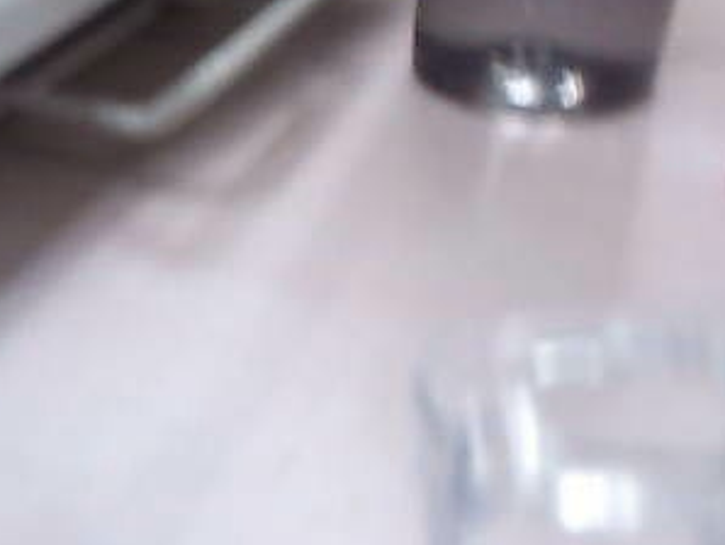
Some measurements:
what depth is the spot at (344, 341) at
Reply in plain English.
Roughly 22.4 centimeters.
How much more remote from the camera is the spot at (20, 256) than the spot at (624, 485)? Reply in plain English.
About 4.8 centimeters further away.
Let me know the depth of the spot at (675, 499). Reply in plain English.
Close to 19.2 centimeters.
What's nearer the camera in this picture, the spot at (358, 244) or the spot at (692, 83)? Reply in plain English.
The spot at (358, 244) is closer to the camera.
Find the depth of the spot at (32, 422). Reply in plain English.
Roughly 19.7 centimeters.
